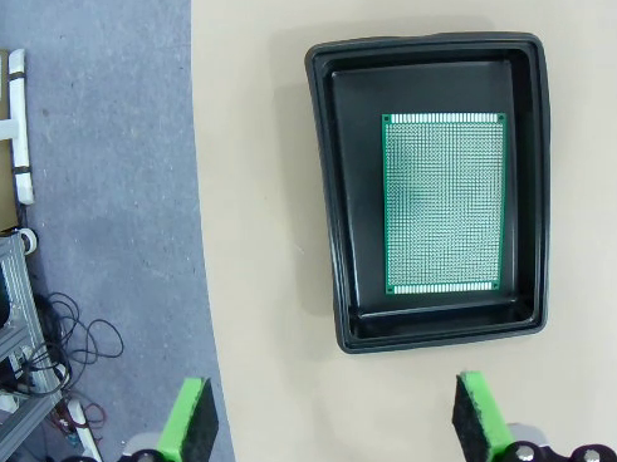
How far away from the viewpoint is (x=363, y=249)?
293mm

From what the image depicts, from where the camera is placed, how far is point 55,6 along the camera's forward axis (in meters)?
1.098

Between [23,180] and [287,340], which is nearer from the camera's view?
[287,340]

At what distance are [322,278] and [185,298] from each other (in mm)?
1066

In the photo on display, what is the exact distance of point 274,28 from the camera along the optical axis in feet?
0.865

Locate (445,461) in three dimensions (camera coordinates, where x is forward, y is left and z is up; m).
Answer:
(0.339, -0.115, -0.197)

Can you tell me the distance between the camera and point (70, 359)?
1.420 m

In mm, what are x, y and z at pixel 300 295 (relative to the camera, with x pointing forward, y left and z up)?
(309, 5, -44)

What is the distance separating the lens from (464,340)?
274mm

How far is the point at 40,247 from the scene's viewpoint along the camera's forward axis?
1.315m

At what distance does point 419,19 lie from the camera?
0.253 metres

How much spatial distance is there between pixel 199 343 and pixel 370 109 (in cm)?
119.6

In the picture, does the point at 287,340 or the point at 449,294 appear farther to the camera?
the point at 287,340

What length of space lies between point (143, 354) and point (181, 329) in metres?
0.184

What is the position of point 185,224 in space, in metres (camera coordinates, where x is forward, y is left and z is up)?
(1.227, 0.343, 0.020)

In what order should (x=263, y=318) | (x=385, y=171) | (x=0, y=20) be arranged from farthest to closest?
(x=0, y=20), (x=263, y=318), (x=385, y=171)

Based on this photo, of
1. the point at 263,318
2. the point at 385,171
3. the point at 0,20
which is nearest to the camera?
the point at 385,171

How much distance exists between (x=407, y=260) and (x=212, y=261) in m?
0.132

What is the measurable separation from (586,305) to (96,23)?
132.4cm

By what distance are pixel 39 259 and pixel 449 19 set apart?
4.845ft

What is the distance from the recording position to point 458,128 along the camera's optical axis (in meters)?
0.267

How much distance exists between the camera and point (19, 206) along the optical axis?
1281 mm

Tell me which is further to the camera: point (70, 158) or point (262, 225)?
point (70, 158)
